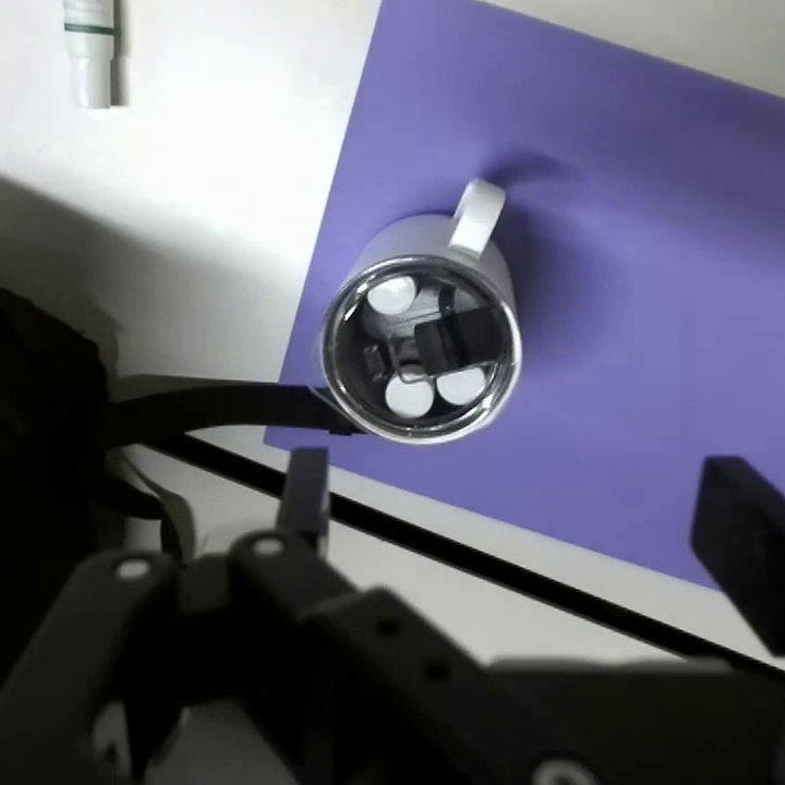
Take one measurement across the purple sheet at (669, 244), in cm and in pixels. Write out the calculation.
Real span ~ 25.9 cm
Opposite edges: (574, 543), (722, 81)
Span in the image = sqrt((722 - 574)**2 + (543 - 81)**2) = 485 px
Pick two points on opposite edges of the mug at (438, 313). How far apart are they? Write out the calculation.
Real span ~ 8.1 cm
Opposite edges: (324, 326), (514, 305)
Span in the image = sqrt((514 - 324)**2 + (326 - 305)**2) = 191 px
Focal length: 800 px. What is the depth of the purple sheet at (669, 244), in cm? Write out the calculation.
Depth = focal length * real span / span in the image = 800 * 25.9 / 485 = 42.7 cm
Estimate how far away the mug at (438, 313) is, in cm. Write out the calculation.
Depth = focal length * real span / span in the image = 800 * 8.1 / 191 = 33.9 cm
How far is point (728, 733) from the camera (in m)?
0.09
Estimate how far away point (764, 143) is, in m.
0.38
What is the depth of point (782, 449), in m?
0.44
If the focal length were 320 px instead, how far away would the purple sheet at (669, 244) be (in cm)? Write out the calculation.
Depth = focal length * real span / span in the image = 320 * 25.9 / 485 = 17.1 cm
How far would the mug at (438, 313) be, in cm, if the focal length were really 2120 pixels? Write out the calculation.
Depth = focal length * real span / span in the image = 2120 * 8.1 / 191 = 89.9 cm
